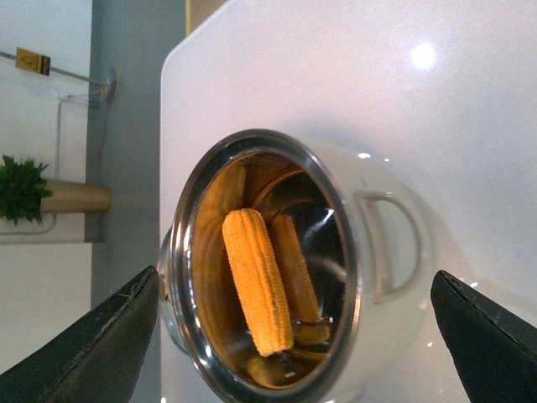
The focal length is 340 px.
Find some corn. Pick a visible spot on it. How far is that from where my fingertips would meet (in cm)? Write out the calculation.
Where the fingertips would meet: at (294, 280), depth ≈ 10.0 cm
Corn: at (248, 247), depth ≈ 33.6 cm
Ahead = object depth - fingertip depth = 33.6 - 10.0 = 23.6 cm
Right of the fingertips ≈ -2.8 cm
Down from the fingertips ≈ 1.9 cm
Total distance = √(ahead² + right² + down²) = √(23.6² + (-2.8)² + 1.9²) = 23.8 cm
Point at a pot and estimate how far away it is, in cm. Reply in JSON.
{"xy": [361, 224], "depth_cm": 21.7}
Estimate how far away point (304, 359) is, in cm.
32.4
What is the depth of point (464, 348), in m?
0.086
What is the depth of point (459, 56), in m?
0.311
